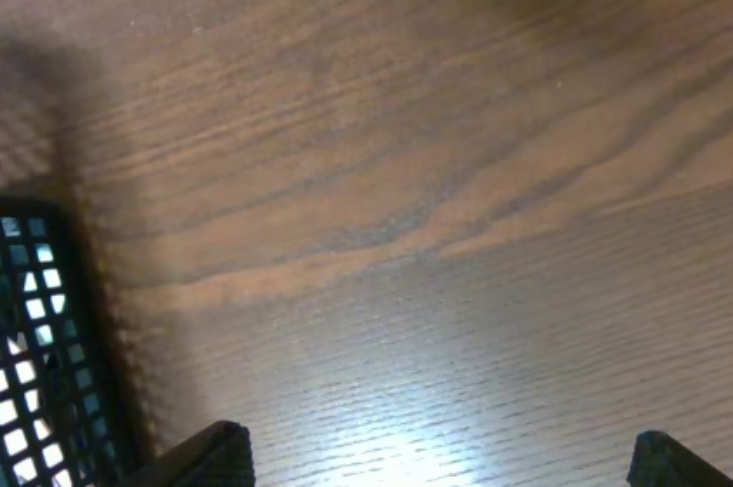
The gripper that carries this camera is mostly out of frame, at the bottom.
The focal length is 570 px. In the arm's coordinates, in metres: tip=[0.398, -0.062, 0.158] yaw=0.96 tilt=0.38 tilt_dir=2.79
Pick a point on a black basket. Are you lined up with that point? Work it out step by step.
Black basket: at (7, 413)
Going straight down, the gripper lands at: (476, 315)
Gap right in the picture: about -0.181 m
Gap up in the picture: about -0.033 m
Picture right, in the arm's axes = (cos(yaw), sin(yaw)) = (cos(0.96), sin(0.96)) = (0.574, 0.819)
Picture up, in the arm's axes = (-sin(yaw), cos(yaw)) = (-0.819, 0.574)
Move = gap right * picture right + gap up * picture up = -0.181 * (0.574, 0.819) + (-0.033) * (-0.819, 0.574) = (-0.077, -0.167) m
New position = tip + move = (0.398, -0.062) + (-0.077, -0.167) = (0.321, -0.229) m
Distance to move = sqrt((-0.077)^2 + (-0.167)^2) = 0.184 m
Lined up (within 0.02 m)? 0.184 >= 0.02, so no
